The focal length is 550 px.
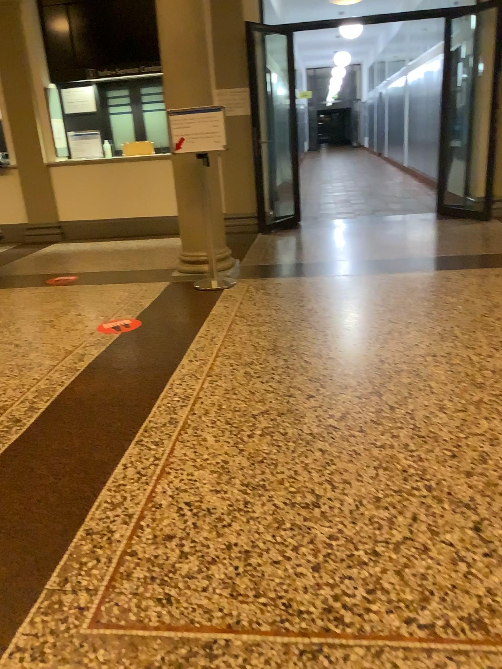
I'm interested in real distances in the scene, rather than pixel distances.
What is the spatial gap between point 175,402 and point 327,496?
973 millimetres

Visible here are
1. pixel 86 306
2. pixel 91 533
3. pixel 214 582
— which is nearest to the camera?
pixel 214 582

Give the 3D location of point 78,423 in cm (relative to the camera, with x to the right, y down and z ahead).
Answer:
(-76, 43, 245)

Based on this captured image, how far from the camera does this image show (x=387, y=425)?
2.26 meters

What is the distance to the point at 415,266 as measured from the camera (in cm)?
455

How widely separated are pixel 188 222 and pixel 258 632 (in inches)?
146

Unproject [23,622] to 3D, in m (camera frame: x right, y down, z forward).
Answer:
(-0.59, 0.77, 1.45)

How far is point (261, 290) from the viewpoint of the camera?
14.0 feet

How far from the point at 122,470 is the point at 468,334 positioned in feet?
6.72

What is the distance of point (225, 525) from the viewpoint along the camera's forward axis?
1.75m

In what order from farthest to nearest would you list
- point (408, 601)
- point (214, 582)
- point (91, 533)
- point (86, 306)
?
point (86, 306) → point (91, 533) → point (214, 582) → point (408, 601)

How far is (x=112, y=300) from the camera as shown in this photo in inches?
169

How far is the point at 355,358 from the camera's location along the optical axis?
293cm

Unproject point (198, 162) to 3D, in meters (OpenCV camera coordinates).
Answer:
(-0.41, -1.31, 4.41)

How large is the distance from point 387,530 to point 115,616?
32.0 inches

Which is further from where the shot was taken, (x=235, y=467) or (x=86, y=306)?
(x=86, y=306)

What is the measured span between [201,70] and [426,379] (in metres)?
3.13

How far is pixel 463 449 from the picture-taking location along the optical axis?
6.72 feet

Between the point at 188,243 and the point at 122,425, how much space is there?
2.63 meters

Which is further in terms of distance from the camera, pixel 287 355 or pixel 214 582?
pixel 287 355

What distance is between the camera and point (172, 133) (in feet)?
13.9

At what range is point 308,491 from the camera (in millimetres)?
1888

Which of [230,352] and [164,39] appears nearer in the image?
[230,352]
